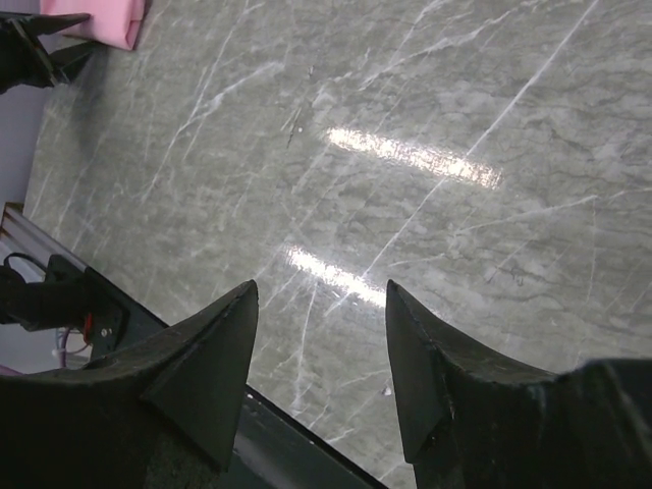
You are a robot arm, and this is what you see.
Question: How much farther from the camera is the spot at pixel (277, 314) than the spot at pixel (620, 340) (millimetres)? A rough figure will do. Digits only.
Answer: 137

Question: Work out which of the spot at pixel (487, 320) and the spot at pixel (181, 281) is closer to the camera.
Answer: spot at pixel (487, 320)

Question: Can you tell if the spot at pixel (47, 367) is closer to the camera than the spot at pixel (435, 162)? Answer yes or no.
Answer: no

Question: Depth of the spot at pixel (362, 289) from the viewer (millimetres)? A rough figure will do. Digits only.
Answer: 340

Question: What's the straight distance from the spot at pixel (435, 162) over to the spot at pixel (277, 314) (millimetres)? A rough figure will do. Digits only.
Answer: 201

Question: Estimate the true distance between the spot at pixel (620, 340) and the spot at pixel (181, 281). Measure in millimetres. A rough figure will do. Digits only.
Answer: 410

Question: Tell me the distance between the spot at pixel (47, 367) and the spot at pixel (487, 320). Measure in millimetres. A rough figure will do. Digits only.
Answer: 661

